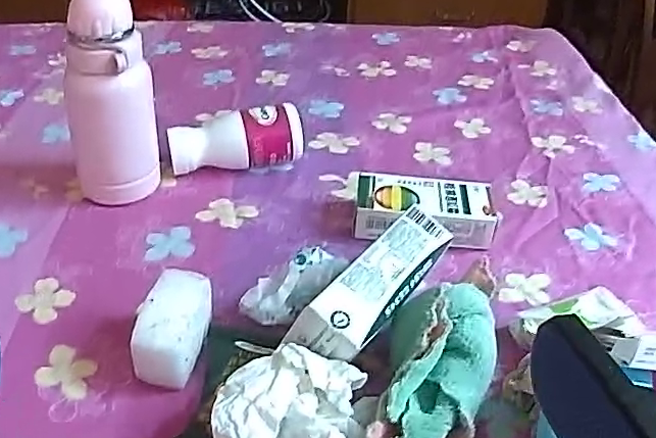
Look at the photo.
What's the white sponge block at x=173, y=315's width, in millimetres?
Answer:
39 mm
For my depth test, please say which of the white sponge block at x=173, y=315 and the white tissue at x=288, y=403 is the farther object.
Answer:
the white sponge block
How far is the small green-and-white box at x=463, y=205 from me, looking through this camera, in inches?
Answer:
17.3 in
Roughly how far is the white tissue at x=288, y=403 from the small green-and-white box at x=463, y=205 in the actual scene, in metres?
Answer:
0.223 m
